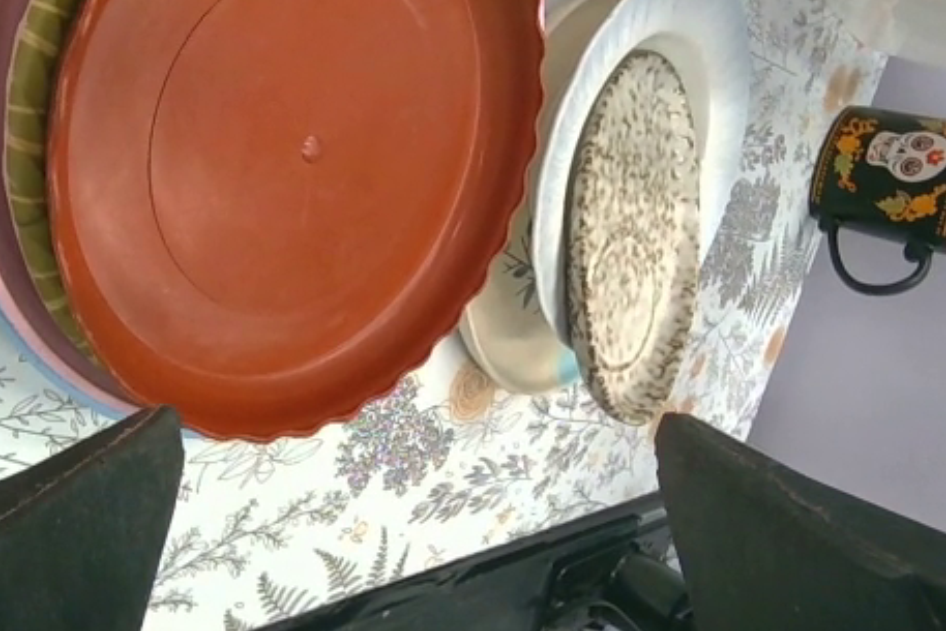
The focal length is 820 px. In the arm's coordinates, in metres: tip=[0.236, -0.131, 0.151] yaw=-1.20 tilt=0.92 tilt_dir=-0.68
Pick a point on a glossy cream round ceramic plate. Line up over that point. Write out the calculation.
Glossy cream round ceramic plate: pixel (682, 15)
Going straight down, the gripper lands at: (126, 278)
Gap right in the image ≈ 0.263 m
Gap up in the image ≈ 0.046 m
Image right, in the arm's axes = (cos(yaw), sin(yaw)) = (cos(-1.20), sin(-1.20)) = (0.362, -0.932)
Image up, in the arm's axes = (-sin(yaw), cos(yaw)) = (0.932, 0.362)
Move = gap right × image right + gap up × image up = 0.263 × (0.362, -0.932) + 0.046 × (0.932, 0.362) = (0.138, -0.228) m
Goal = tip + move = (0.236, -0.131) + (0.138, -0.228) = (0.374, -0.359) m
Length of the move = √(0.138² + (-0.228)²) = 0.267 m
Lined up to begin with (within 0.02 m)? 0.267 ≥ 0.02, so no
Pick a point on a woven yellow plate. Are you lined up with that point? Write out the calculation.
Woven yellow plate: pixel (34, 50)
Going straight down, the gripper lands at: (126, 278)
Gap right in the image ≈ -0.015 m
Gap up in the image ≈ 0.059 m
Image right, in the arm's axes = (cos(yaw), sin(yaw)) = (cos(-1.20), sin(-1.20)) = (0.362, -0.932)
Image up, in the arm's axes = (-sin(yaw), cos(yaw)) = (0.932, 0.362)
Move = gap right × image right + gap up × image up = -0.015 × (0.362, -0.932) + 0.059 × (0.932, 0.362) = (0.050, 0.035) m
Goal = tip + move = (0.236, -0.131) + (0.050, 0.035) = (0.286, -0.096) m
Length of the move = √(0.050² + 0.035²) = 0.061 m
Lined up (within 0.02 m)? 0.061 ≥ 0.02, so no
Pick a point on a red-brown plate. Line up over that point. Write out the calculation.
Red-brown plate: pixel (301, 94)
Going straight down, the gripper lands at: (126, 278)
Gap right in the image ≈ 0.060 m
Gap up in the image ≈ 0.039 m
Image right, in the arm's axes = (cos(yaw), sin(yaw)) = (cos(-1.20), sin(-1.20)) = (0.362, -0.932)
Image up, in the arm's axes = (-sin(yaw), cos(yaw)) = (0.932, 0.362)
Move = gap right × image right + gap up × image up = 0.060 × (0.362, -0.932) + 0.039 × (0.932, 0.362) = (0.058, -0.042) m
Goal = tip + move = (0.236, -0.131) + (0.058, -0.042) = (0.294, -0.173) m
Length of the move = √(0.058² + (-0.042)²) = 0.072 m
Lined up to begin with (within 0.02 m)? 0.072 ≥ 0.02, so no
